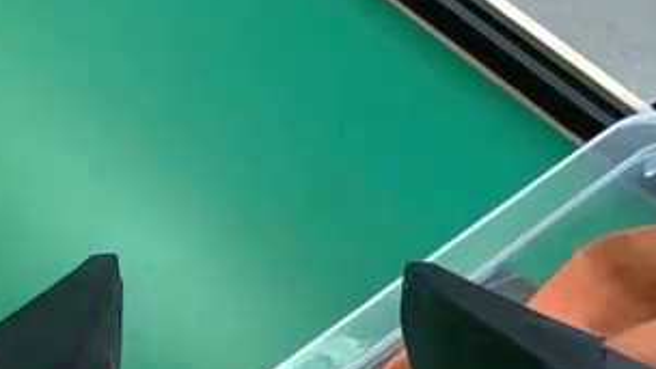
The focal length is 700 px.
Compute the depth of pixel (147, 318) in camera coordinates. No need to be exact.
Approximately 32 cm.
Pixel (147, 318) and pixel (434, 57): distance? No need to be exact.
Approximately 21 cm.
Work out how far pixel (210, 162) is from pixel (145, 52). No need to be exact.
Approximately 7 cm.
